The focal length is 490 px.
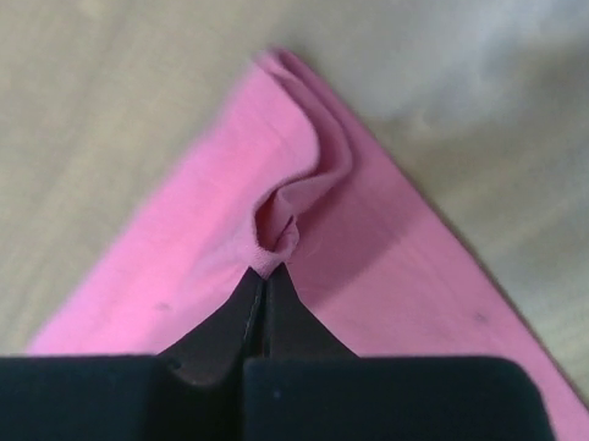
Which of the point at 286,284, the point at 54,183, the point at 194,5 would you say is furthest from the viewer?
the point at 54,183

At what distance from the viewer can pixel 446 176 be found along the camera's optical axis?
0.637ft

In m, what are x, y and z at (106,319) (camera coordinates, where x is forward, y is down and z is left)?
(0.302, 0.062, 0.118)

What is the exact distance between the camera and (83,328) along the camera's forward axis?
1.038 ft

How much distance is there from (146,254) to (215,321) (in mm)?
188

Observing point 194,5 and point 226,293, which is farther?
point 226,293

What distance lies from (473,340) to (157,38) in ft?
0.668

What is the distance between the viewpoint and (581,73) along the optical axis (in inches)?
6.52

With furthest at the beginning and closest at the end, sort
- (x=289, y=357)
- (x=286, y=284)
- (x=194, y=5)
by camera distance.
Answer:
(x=194, y=5) → (x=286, y=284) → (x=289, y=357)

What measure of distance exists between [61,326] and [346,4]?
10.92 inches

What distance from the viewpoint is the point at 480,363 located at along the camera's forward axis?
3.4 cm

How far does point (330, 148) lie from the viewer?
0.207m

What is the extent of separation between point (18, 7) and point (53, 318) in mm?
203

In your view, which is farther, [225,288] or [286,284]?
[225,288]

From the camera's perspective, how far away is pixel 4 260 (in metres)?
0.347

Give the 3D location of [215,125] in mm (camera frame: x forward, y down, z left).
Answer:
(234, -46, 38)

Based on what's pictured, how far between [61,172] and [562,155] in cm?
26.7

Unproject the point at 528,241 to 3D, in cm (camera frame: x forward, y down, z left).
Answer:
(18.8, 0.8, -9.0)

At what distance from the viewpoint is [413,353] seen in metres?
0.218

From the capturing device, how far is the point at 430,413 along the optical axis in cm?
3.2

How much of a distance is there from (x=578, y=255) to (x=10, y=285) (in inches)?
14.17

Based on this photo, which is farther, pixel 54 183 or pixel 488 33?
pixel 54 183

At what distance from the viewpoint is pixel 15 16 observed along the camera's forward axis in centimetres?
27.5
